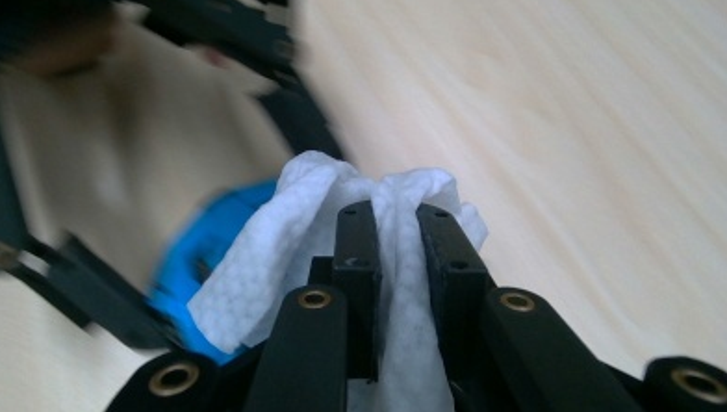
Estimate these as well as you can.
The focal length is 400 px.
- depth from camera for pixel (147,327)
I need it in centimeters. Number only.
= 10.3
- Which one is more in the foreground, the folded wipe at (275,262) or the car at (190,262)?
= folded wipe
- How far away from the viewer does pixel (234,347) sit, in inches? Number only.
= 2.8
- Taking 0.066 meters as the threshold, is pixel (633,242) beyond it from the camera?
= yes
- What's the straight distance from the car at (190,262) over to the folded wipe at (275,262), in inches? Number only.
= 2.2
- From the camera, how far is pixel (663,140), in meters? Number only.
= 0.187
